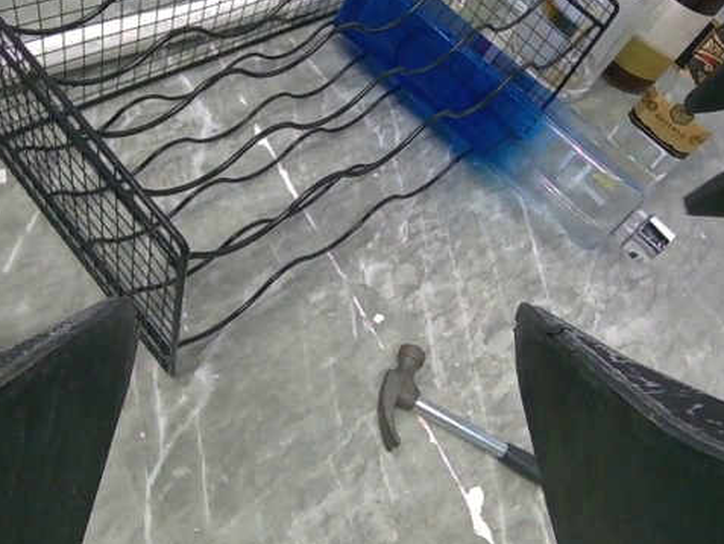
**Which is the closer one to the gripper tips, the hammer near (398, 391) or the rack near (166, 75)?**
The hammer.

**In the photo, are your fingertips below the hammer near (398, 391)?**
No.

